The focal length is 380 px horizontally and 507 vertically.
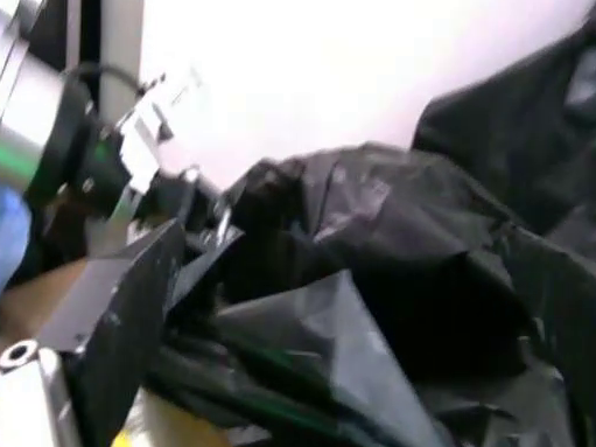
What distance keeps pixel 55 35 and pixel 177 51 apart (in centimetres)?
56.0

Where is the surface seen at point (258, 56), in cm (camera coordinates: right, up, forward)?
(-6.6, 20.6, 62.4)

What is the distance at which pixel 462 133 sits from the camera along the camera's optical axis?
1.358 ft

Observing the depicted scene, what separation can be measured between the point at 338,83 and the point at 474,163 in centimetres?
21.9

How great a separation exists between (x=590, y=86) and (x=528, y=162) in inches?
2.76

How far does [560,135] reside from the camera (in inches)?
14.28

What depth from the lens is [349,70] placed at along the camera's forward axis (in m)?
0.539

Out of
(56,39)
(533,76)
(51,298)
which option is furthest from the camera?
(56,39)

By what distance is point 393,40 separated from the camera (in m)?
0.500

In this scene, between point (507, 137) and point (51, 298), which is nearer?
point (507, 137)

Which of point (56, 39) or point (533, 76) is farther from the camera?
point (56, 39)

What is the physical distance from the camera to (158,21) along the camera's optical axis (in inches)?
29.49

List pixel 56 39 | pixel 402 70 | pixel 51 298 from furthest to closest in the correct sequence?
1. pixel 56 39
2. pixel 51 298
3. pixel 402 70

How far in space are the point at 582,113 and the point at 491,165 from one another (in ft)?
0.275

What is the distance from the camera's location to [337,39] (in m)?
0.543

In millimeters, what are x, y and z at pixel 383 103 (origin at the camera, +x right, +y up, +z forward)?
(115, 123, 517)

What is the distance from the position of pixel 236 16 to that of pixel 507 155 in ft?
1.501

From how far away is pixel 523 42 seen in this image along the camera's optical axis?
0.420 meters

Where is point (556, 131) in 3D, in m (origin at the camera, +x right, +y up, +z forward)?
(0.250, 0.067, 0.364)

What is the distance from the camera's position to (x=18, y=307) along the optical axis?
26.80 inches

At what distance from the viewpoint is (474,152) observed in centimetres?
40.8

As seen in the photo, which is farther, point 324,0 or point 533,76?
point 324,0

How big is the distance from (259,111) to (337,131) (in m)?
0.150
